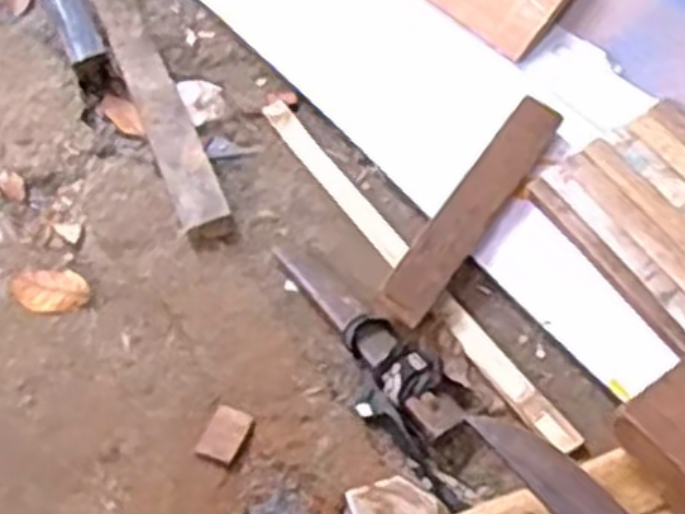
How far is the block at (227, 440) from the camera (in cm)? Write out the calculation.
Edge pixels: (240, 409), (211, 462)
Real span ≈ 6.2 cm
Apparent span = √((240 − 211)² + (462 − 409)²) = 60 px
Focal length ≈ 990 px
Distance = focal length × real span / apparent span = 990 × 6.2 / 60 = 102.3 cm
